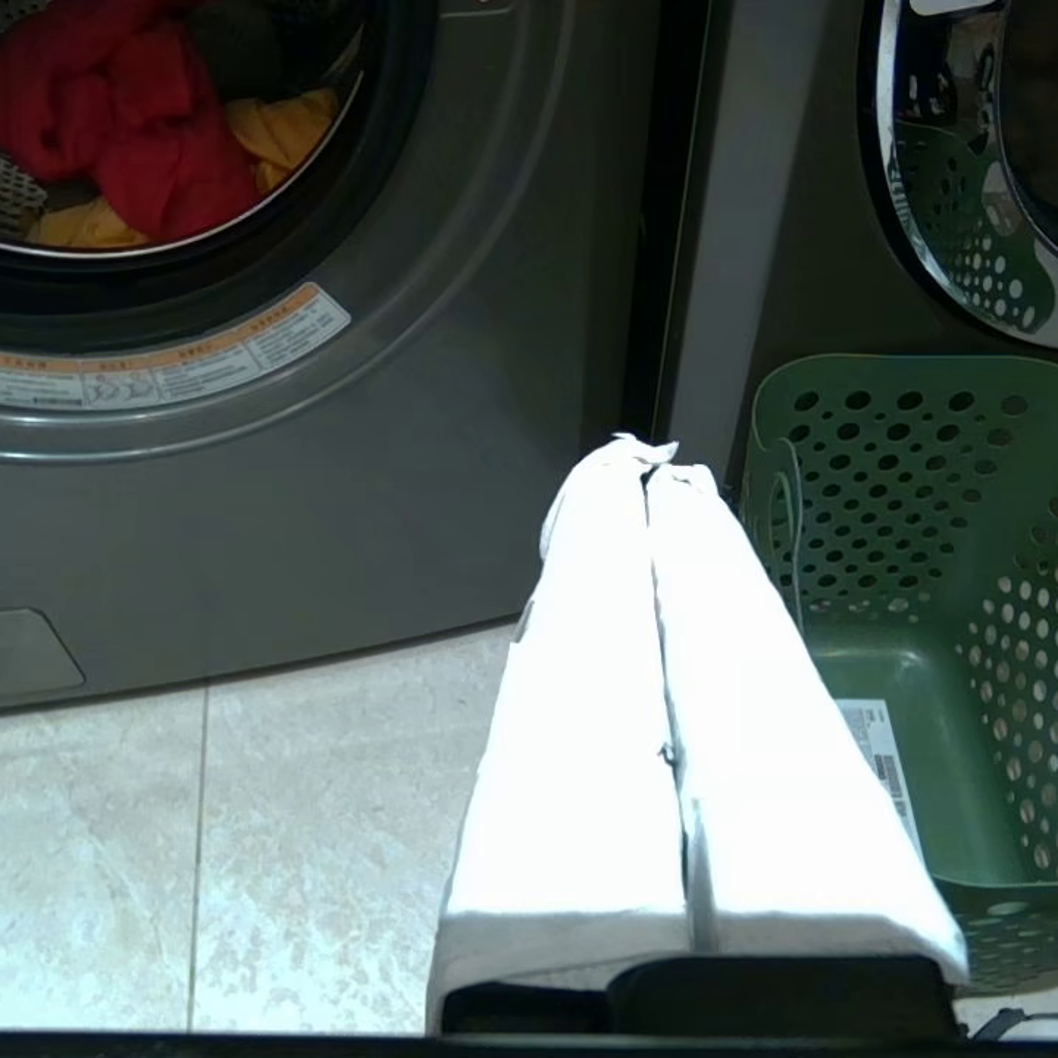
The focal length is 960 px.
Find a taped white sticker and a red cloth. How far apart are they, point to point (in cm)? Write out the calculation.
Taped white sticker: at (21, 379), depth ≈ 61.0 cm
Red cloth: at (100, 105), depth ≈ 67.9 cm
Gap across the image ≈ 21.0 cm
Depth gap = 67.9 - 61.0 = 6.9 cm
Straight-line distance = sqrt(gap across the image^2 + depth gap^2) = sqrt(21.0^2 + 6.9^2) = 22.1 cm
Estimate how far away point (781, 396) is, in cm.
69.5
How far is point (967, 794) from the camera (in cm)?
79.7
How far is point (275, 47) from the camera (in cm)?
77.6
